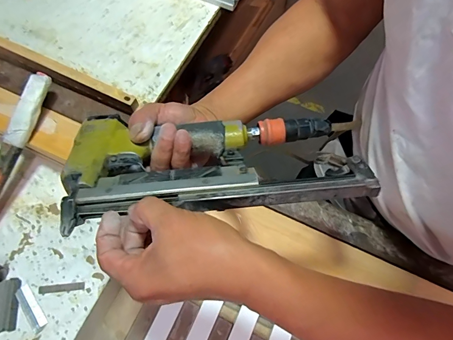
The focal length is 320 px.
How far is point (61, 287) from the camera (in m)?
0.450
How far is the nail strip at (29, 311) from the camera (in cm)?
44.3
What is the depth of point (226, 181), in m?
0.277
